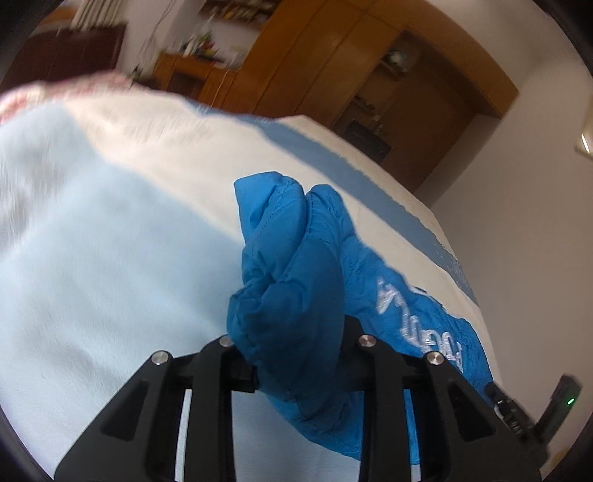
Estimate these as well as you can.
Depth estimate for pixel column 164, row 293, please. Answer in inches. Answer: Pixel column 164, row 293 sits 6.4 inches from the camera.
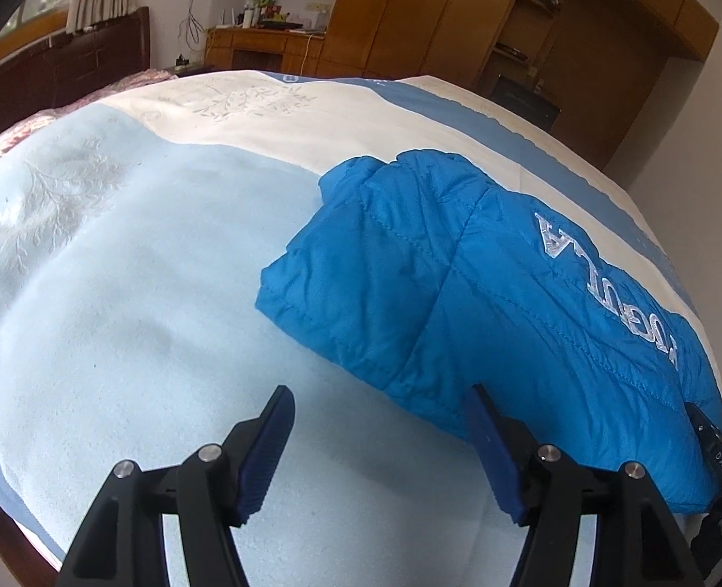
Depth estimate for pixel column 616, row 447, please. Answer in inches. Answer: Pixel column 616, row 447 sits 4.4 inches from the camera.
